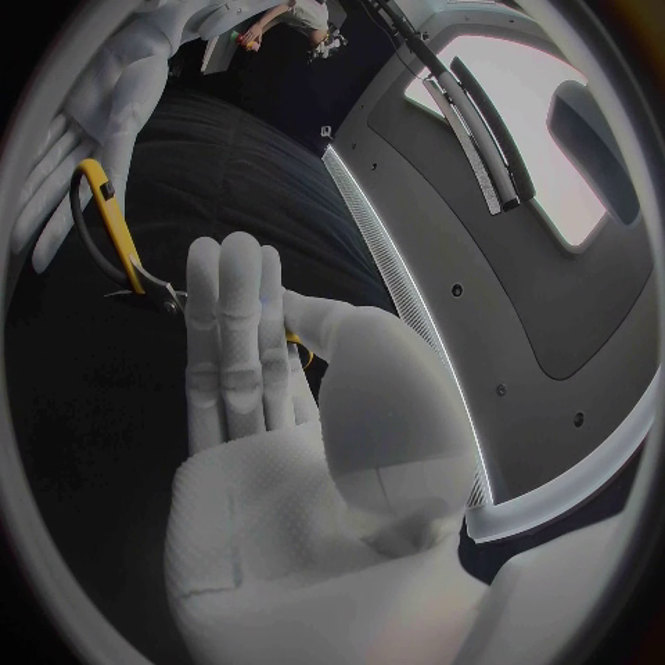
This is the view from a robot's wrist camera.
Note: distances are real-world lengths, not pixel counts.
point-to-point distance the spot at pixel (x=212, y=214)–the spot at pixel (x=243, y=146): 31.5in
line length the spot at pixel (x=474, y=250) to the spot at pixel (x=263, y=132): 80.0in
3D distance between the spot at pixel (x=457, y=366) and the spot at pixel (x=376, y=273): 34.9in
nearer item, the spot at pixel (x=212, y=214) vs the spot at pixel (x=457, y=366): the spot at pixel (x=212, y=214)
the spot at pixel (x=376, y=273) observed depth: 60.6in
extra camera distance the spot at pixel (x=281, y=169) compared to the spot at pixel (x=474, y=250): 6.6in
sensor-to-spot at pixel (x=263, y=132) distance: 53.9in
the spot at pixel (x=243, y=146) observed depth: 40.2in
